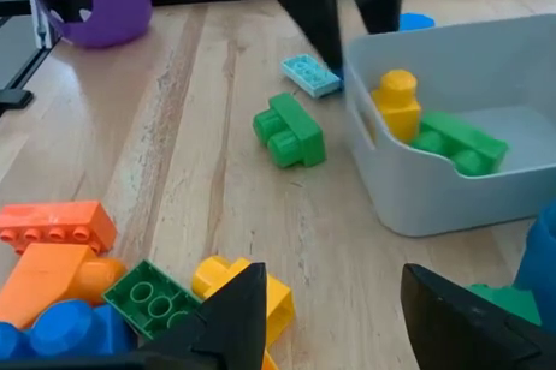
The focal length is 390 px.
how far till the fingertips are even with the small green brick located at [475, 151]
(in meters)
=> Roughly 0.174 m.
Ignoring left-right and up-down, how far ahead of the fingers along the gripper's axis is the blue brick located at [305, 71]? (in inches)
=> Approximately 12.6 in.
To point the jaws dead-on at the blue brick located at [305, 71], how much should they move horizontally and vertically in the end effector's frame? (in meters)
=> You'd move 0.008 m to the left and 0.053 m up.
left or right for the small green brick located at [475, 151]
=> Pretty sure it's right.
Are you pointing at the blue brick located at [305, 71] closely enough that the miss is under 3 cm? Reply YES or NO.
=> NO.
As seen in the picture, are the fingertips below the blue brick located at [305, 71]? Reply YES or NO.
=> YES.
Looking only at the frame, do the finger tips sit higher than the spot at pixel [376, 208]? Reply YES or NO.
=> NO.
